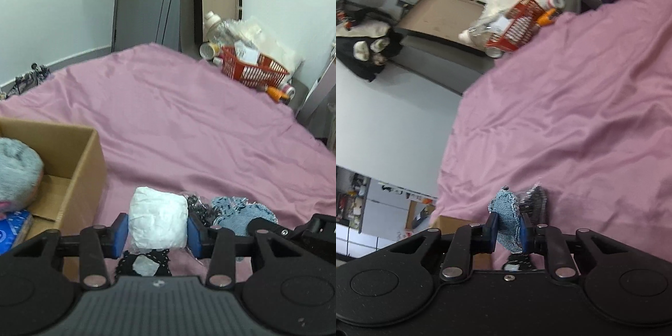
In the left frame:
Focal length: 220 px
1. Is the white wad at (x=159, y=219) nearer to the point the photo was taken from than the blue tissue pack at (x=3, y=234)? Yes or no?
yes
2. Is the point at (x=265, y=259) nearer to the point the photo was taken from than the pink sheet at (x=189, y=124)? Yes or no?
yes
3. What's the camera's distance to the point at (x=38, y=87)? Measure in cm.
38.6 centimeters
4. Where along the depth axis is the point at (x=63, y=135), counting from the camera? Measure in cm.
21.7 centimeters
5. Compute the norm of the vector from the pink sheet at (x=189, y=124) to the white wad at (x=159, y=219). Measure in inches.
10.5 inches
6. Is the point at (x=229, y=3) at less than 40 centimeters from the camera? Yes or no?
no
